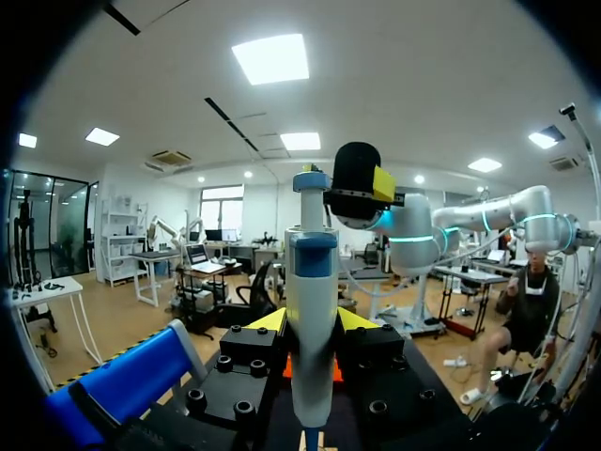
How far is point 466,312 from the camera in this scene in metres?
2.20

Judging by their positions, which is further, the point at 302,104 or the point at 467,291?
the point at 467,291

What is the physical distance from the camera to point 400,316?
2202 millimetres

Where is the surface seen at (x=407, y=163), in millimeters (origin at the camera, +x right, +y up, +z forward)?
(2003, 1479, 3613)

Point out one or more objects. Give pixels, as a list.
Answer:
- pipette [311, 262]

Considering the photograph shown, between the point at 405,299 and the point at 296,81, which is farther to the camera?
the point at 405,299

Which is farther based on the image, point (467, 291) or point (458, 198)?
point (458, 198)

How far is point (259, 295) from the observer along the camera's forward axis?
62.64 inches

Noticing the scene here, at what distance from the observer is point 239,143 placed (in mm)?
2988

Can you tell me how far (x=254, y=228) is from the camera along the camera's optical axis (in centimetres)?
548.0

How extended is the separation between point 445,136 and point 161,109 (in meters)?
3.93

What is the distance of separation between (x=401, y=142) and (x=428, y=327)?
2.78m

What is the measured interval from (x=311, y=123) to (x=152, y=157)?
3169 mm

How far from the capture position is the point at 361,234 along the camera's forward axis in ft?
17.36

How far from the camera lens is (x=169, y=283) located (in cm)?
331.6

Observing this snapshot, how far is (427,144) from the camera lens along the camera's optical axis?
2639mm

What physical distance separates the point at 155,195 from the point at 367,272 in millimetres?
5176

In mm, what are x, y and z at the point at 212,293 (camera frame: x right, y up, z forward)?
(-1319, -788, 2382)
